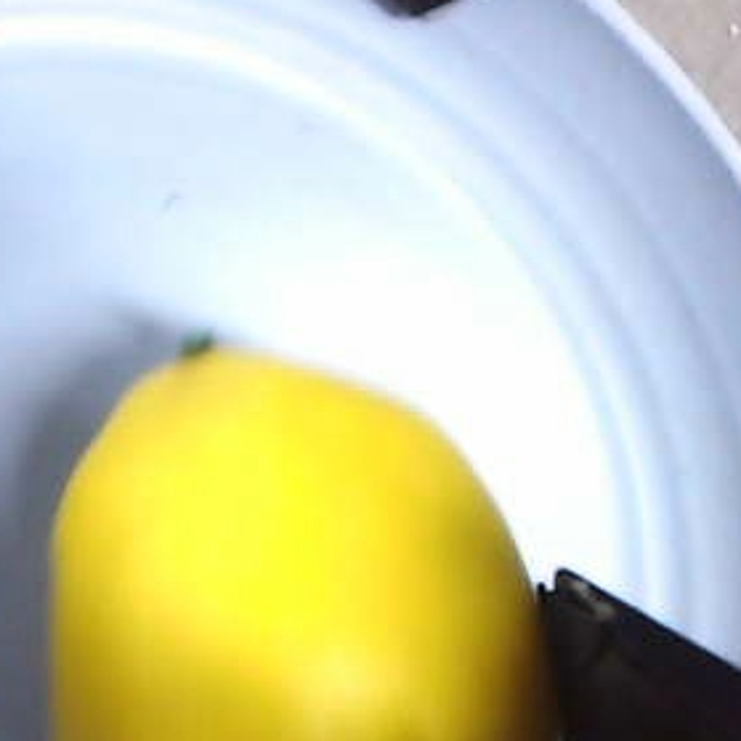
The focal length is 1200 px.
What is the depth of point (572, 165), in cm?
19.5
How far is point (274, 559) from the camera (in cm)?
11.9
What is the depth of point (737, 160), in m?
0.181
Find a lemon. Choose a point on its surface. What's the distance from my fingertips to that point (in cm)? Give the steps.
Where the fingertips would meet: at (236, 614), depth ≈ 13.3 cm
Lemon: at (304, 721), depth ≈ 11.3 cm
Forward = object depth − fingertip depth = 11.3 − 13.3 = -2.0 cm
Right of the fingertips ≈ 0.6 cm
Down from the fingertips ≈ 0.6 cm
Total distance = √(forward² + right² + down²) = √((-2.0)² + 0.6² + 0.6²) = 2.2 cm
